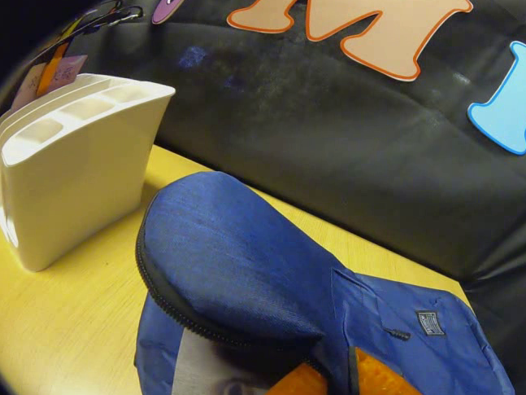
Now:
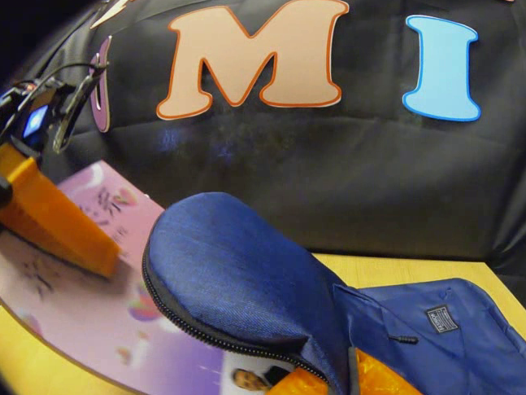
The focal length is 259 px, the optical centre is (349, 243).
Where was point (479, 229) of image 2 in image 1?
[470, 251]
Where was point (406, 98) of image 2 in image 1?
[473, 108]
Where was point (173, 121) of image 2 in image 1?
[238, 31]
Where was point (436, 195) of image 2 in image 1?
[450, 205]
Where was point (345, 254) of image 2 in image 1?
[339, 225]
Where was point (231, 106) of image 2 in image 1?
[306, 38]
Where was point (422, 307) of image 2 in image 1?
[414, 307]
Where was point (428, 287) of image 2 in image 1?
[420, 291]
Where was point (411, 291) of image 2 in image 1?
[406, 290]
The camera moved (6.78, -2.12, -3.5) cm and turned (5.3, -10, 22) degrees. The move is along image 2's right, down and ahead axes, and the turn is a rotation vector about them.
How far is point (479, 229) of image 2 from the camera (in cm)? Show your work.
In image 1: (470, 251)
Lens distortion: too large to triangulate
Depth by eye ≈ 51.6 cm
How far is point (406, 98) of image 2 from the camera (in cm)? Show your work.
In image 1: (473, 108)
Lens distortion: too large to triangulate
Depth by eye ≈ 39.6 cm
